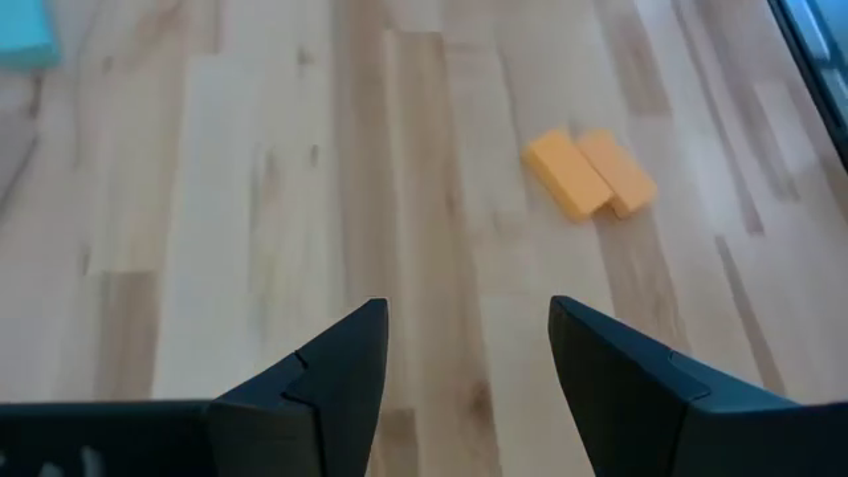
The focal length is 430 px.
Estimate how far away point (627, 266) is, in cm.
28.2
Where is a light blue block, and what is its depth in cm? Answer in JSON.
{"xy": [28, 39], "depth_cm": 25.2}
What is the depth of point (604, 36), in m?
0.35
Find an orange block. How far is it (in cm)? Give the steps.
Location: (554, 159)
Opposite edges: (538, 139), (595, 209)
Apparent span = √((595 − 538)² + (209 − 139)²) = 90 px
True span ≈ 5.9 cm
Depth = focal length × true span ÷ apparent span = 430 × 5.9 ÷ 90 = 28.2 cm
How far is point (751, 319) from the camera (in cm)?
28.4
